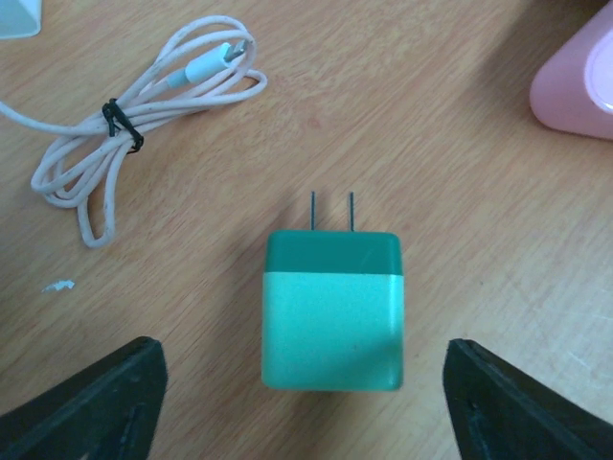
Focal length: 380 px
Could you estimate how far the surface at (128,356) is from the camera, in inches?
3
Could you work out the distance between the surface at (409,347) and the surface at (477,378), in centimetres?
5
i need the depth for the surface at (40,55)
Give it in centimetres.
16
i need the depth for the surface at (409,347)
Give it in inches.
5
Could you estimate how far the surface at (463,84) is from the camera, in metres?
0.16
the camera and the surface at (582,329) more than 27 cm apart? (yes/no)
No.
